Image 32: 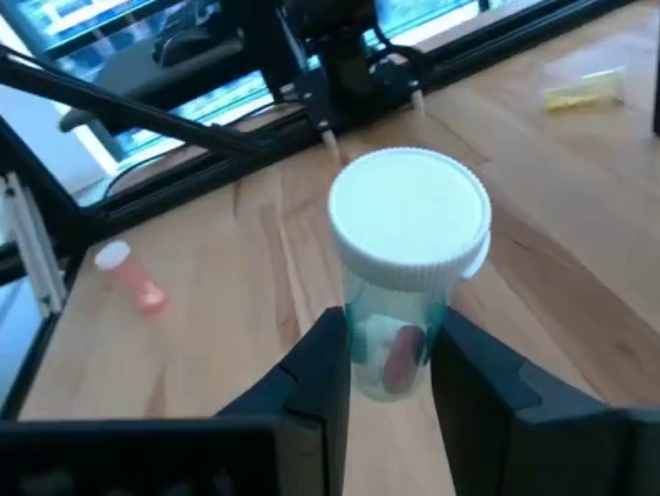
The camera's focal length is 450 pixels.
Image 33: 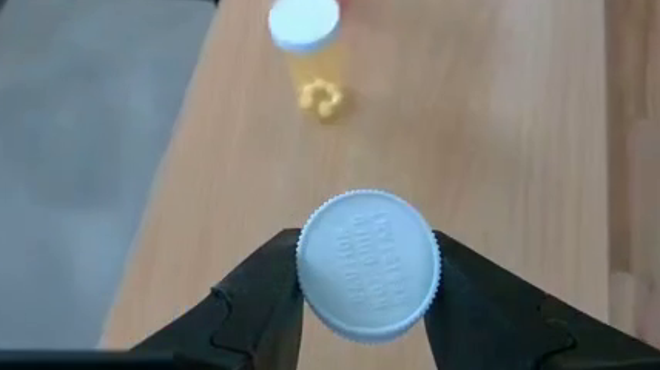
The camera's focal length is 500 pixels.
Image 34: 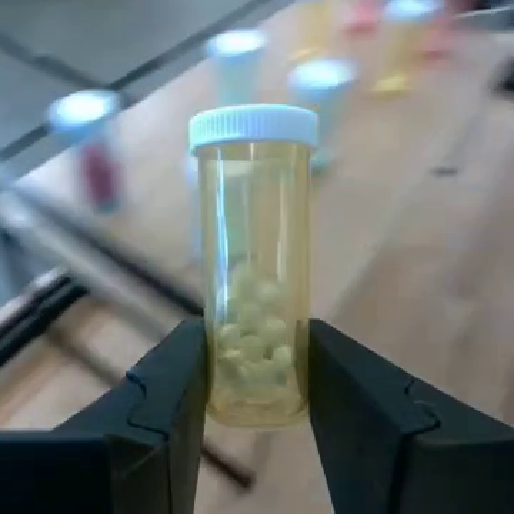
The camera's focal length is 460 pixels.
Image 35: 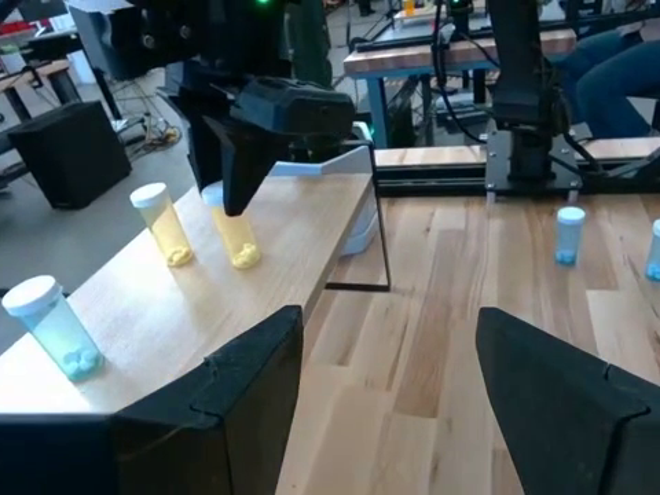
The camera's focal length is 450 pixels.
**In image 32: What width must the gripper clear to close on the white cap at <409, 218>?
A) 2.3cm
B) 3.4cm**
A

